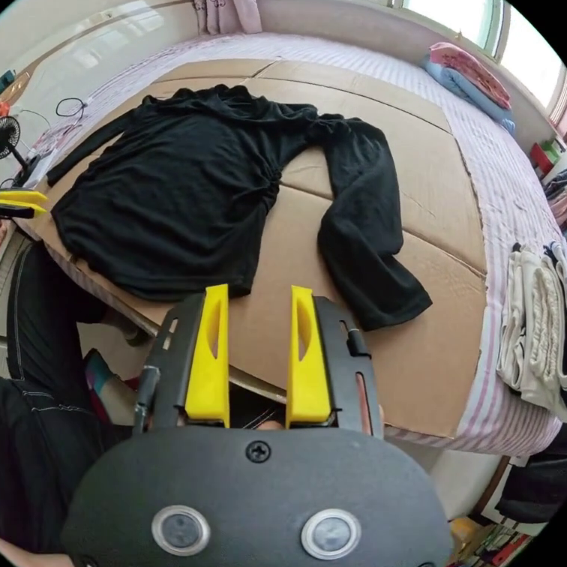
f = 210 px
Input: How far is the spot at pixel x=310, y=181 from where the picture was taken? Roughly is fine.
Output: About 343 mm
Input: From the camera's point of view, is the spot at pixel x=423, y=272 more than 200 mm away? Answer yes or no.
Output: Yes
Input: Judging from the image, how far is the spot at pixel x=206, y=246 from the spot at pixel x=247, y=135? Roughly is fine.
Output: About 278 mm
Input: What distance is the spot at pixel x=436, y=277 from the camera at? Roughly is fine.
Output: About 290 mm
Input: Depth check: is the spot at pixel x=206, y=246 in front of the spot at pixel x=247, y=135 from the camera's point of view? Answer yes or no.
Output: Yes
Input: am i right that the spot at pixel x=427, y=338 is further from camera than the spot at pixel x=128, y=164
Answer yes or no.
Output: No
Input: How far is the spot at pixel x=128, y=164 to the spot at pixel x=436, y=277? Roughly is fine.
Output: About 653 mm
Input: Please compute the straight-line distance between the spot at pixel x=427, y=338 and the spot at pixel x=423, y=272. Roughly is fine.
Output: About 100 mm
